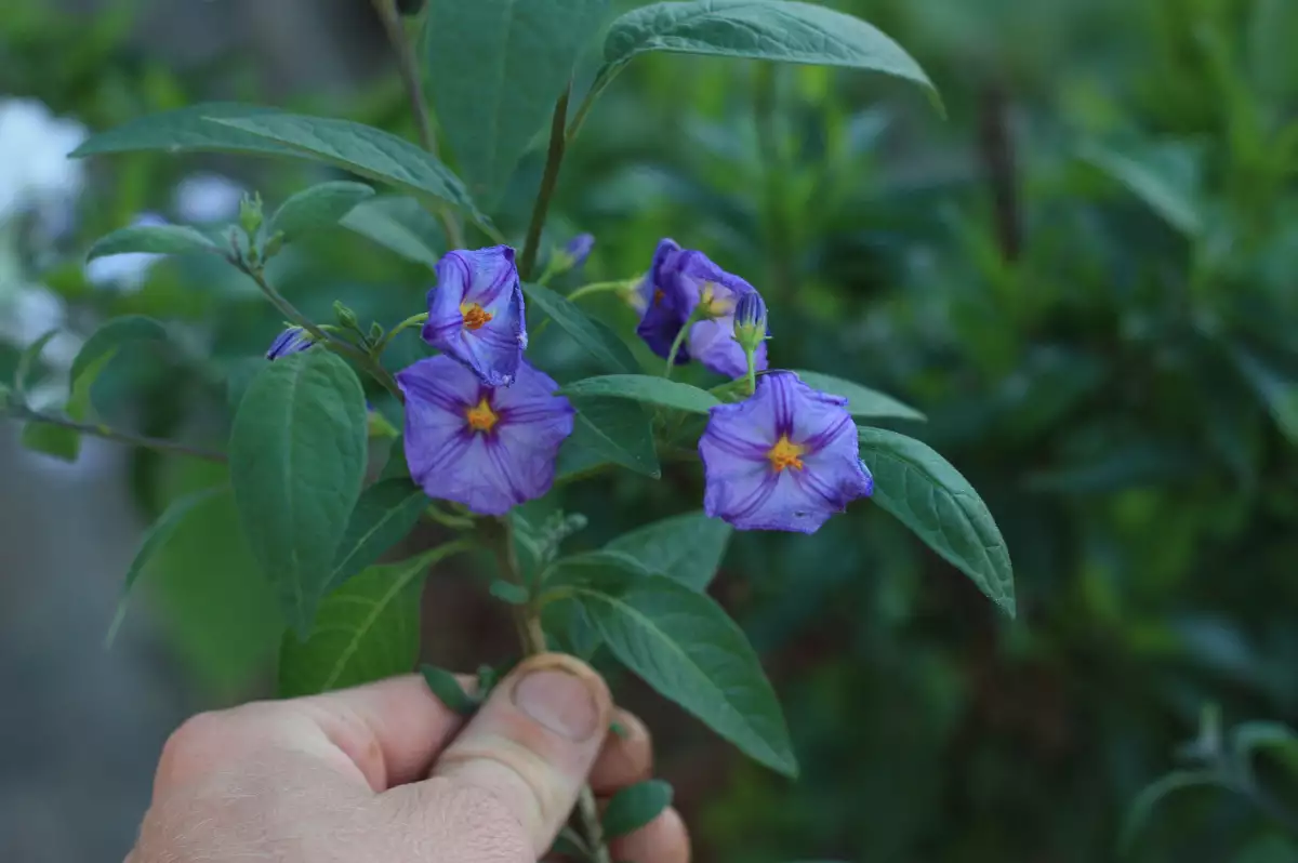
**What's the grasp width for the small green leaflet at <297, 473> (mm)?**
19

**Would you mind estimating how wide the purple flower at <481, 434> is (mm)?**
25

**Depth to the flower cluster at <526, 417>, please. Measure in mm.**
297

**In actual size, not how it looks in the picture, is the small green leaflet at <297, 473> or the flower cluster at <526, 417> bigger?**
flower cluster

